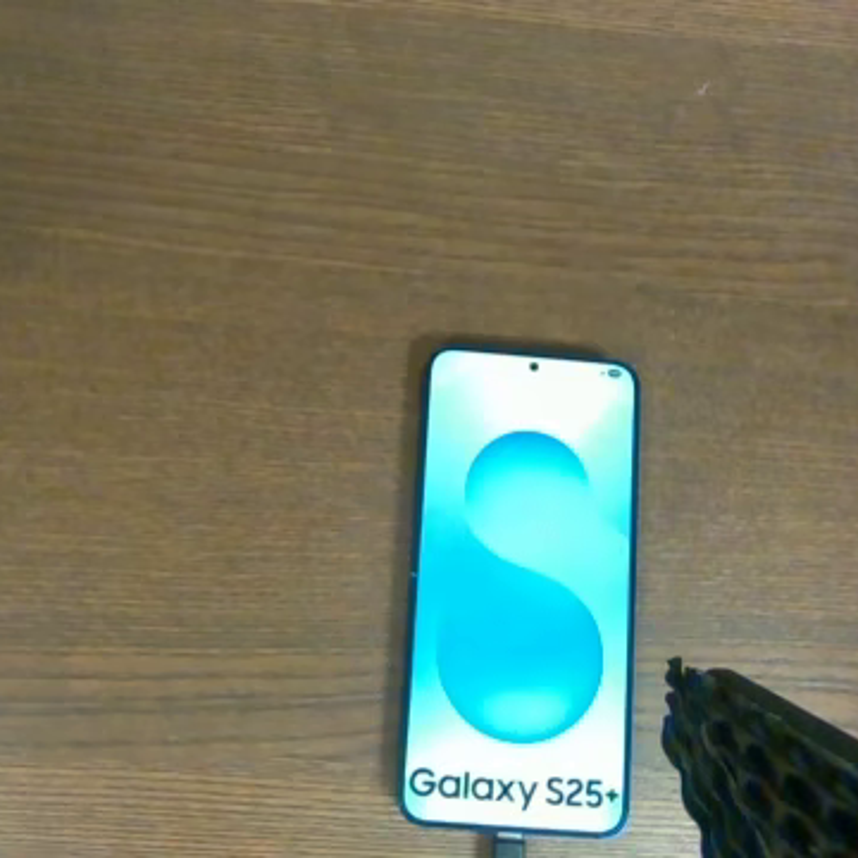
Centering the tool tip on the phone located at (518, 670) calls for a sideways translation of 6.2 cm to the right.
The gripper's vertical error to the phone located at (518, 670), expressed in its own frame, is 11.2 cm down.
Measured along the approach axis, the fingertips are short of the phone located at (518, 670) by 12.5 cm.
